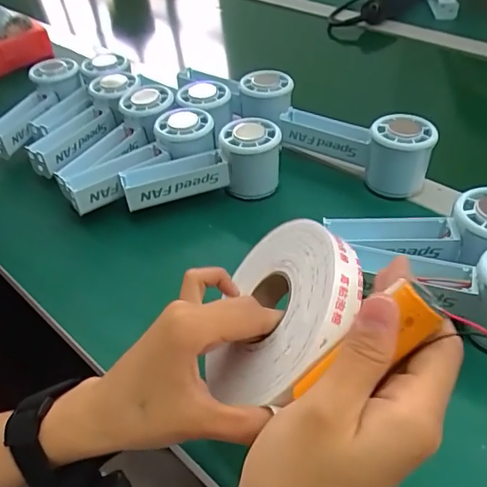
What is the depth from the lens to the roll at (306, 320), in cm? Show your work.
Opposite edges: (338, 237), (219, 400)
Physical size across the view ≈ 11.1 cm
Size in pixels = √((338 - 219)² + (400 - 237)²) = 202 px
Focal length ≈ 490 px
Depth = focal length × physical size / size in pixels = 490 × 11.1 / 202 = 26.9 cm
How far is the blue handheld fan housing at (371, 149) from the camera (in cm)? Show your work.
Opposite edges: (276, 122), (438, 132)
Physical size across the view ≈ 16.0 cm
Size in pixels = √((438 - 276)² + (132 - 122)²) = 162 px
Depth = focal length × physical size / size in pixels = 490 × 16.0 / 162 = 48.4 cm
